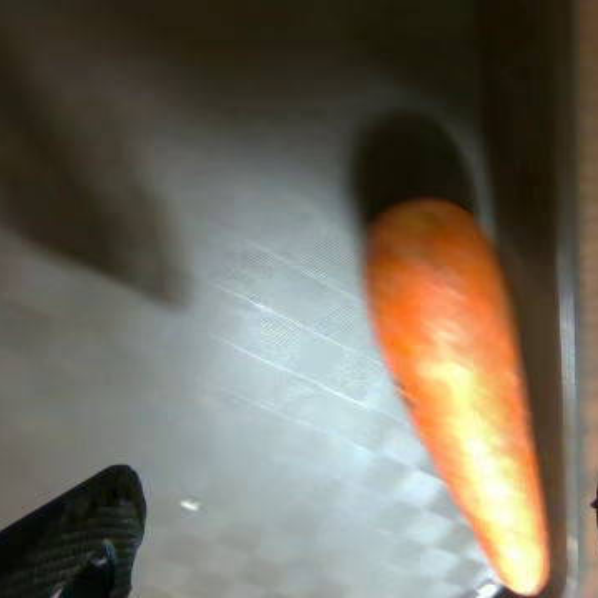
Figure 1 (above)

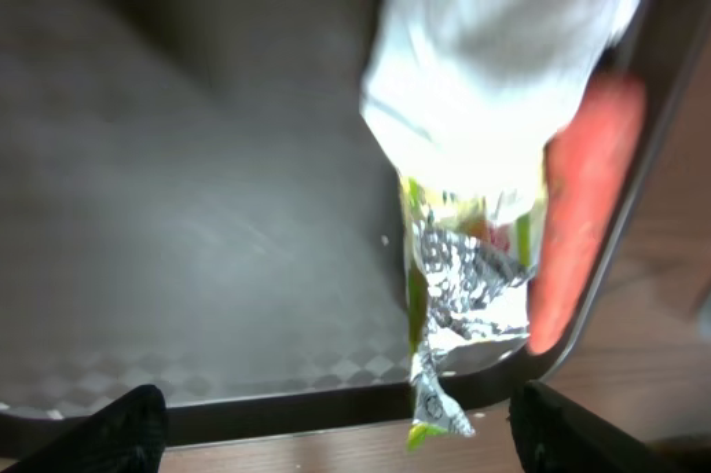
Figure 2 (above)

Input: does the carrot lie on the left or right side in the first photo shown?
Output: right
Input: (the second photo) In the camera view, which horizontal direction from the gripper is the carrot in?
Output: right
